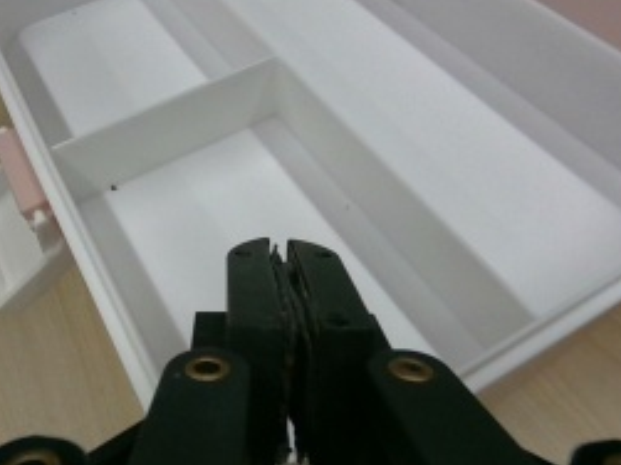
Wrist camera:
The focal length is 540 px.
the pink latch at 21,174 z distance from camera - 0.137 metres
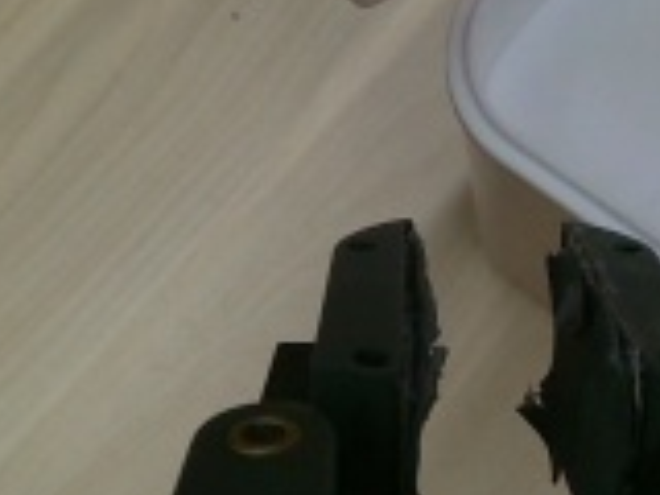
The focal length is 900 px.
point 290,216 z distance from camera - 0.302 metres
